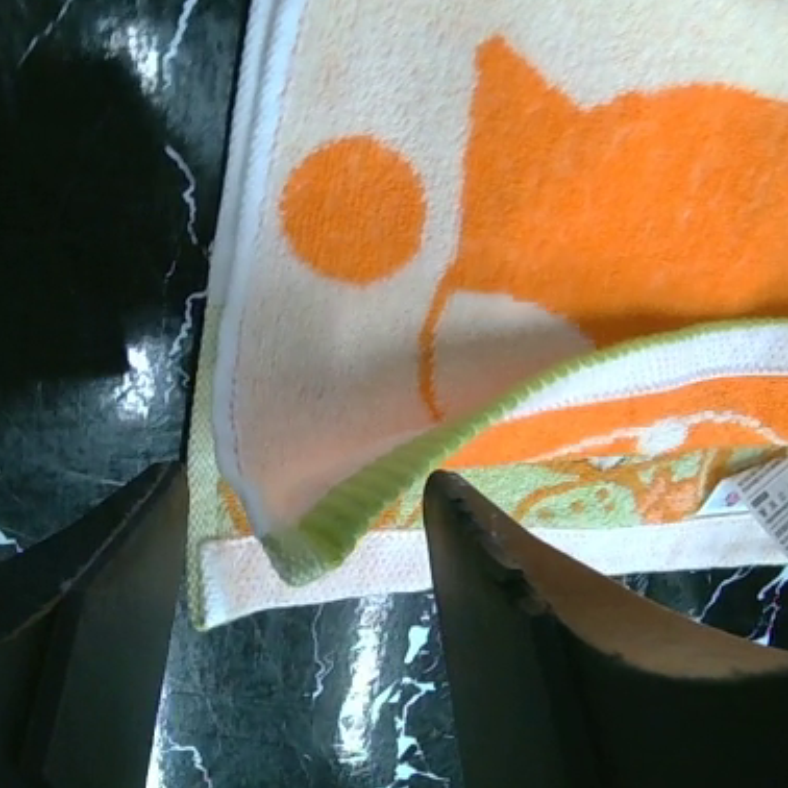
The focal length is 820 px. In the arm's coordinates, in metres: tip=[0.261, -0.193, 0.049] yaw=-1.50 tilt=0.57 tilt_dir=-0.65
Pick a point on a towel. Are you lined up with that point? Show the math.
Towel: pixel (586, 188)
Where the gripper would land: (250, 416)
Offset right in the picture ≈ 0.079 m
Offset up in the picture ≈ 0.044 m
Picture right, in the arm's axes = (cos(yaw), sin(yaw)) = (cos(-1.50), sin(-1.50)) = (0.071, -0.997)
Picture up, in the arm's axes = (-sin(yaw), cos(yaw)) = (0.997, 0.071)
Move = offset right × picture right + offset up × picture up = 0.079 × (0.071, -0.997) + 0.044 × (0.997, 0.071) = (0.049, -0.076) m
New position = tip + move = (0.261, -0.193) + (0.049, -0.076) = (0.310, -0.269) m
Length of the move = √(0.049² + (-0.076)²) = 0.090 m
Lined up (within 0.02 m)? 0.090 ≥ 0.02, so no
